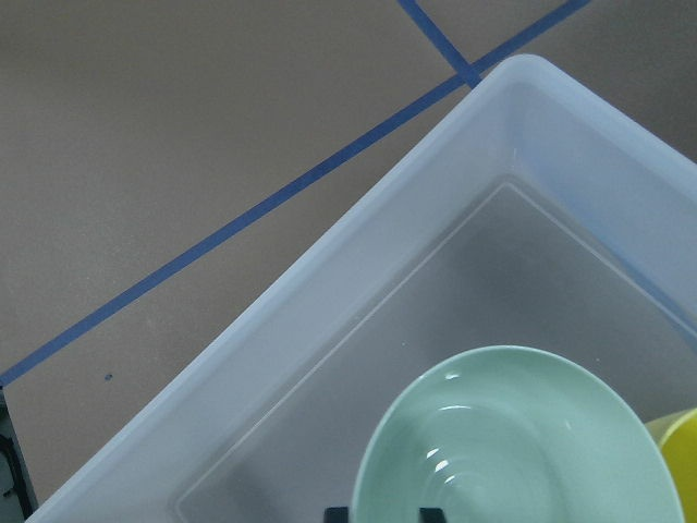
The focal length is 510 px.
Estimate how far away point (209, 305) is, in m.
0.34
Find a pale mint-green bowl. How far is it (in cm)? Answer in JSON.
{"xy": [506, 435], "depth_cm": 22.7}
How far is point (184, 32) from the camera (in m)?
0.41
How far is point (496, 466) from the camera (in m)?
0.23
